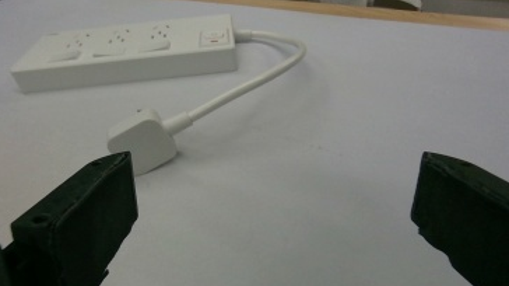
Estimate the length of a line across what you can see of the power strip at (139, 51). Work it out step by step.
Physical size ≈ 21.0 cm
Edges: (15, 65), (233, 42)
Apparent size = √((233 - 15)² + (65 - 42)²) = 219 px
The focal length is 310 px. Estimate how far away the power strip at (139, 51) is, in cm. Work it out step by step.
Distance = focal length × physical size / apparent size = 310 × 21.0 / 219 = 29.7 cm
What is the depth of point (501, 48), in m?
0.296
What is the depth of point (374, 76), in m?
0.274
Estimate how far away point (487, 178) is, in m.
0.073
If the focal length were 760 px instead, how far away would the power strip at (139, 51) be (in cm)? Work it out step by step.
Distance = focal length × physical size / apparent size = 760 × 21.0 / 219 = 72.9 cm
